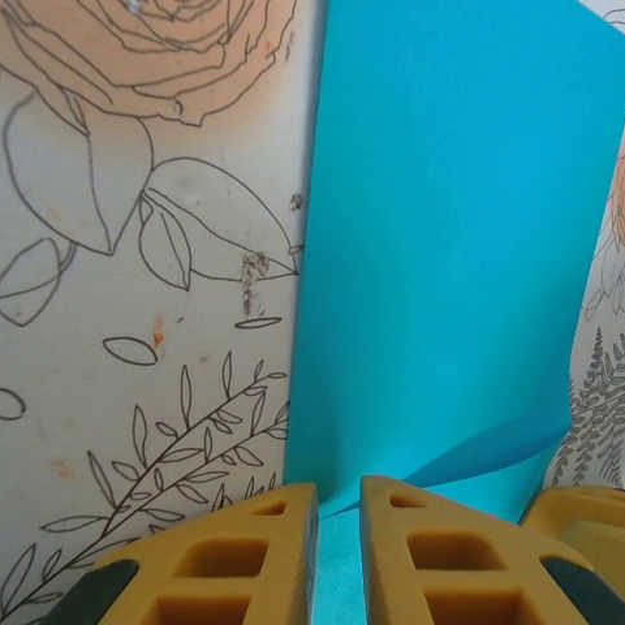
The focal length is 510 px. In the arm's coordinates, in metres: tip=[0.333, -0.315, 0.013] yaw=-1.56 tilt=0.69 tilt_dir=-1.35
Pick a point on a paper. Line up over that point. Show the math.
Paper: at (472, 116)
Going straight down, the gripper lands at: (326, 495)
Offset right in the image ≈ 0.035 m
Offset up in the image ≈ 0.067 m
Image right, in the arm's axes = (cos(yaw), sin(yaw)) = (cos(-1.56), sin(-1.56)) = (0.011, -1.000)
Image up, in the arm's axes = (-sin(yaw), cos(yaw)) = (1.000, 0.011)
Move = offset right × image right + offset up × image up = 0.035 × (0.011, -1.000) + 0.067 × (1.000, 0.011) = (0.067, -0.034) m
Goal = tip + move = (0.333, -0.315) + (0.067, -0.034) = (0.400, -0.349) m
Distance to move = √(0.067² + (-0.034)²) = 0.075 m
Lined up before moving (within 0.02 m)? 0.075 ≥ 0.02, so no
